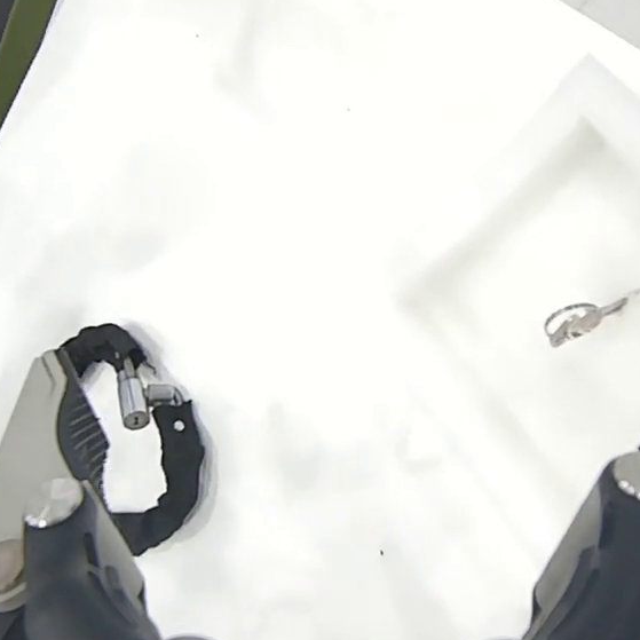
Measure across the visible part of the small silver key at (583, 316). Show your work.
Real size: about 4.7 cm
Edge pixels: (546, 335), (636, 290)
Apparent size = sqrt((636 - 546)^2 + (335 - 290)^2) = 101 px
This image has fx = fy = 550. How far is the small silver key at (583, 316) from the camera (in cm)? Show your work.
Depth = focal length * real size / apparent size = 550 * 4.7 / 101 = 25.6 cm
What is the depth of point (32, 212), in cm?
50.8
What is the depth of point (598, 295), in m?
0.266
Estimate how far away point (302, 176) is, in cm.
35.9
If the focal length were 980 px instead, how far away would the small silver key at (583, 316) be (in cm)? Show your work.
Depth = focal length * real size / apparent size = 980 * 4.7 / 101 = 45.6 cm
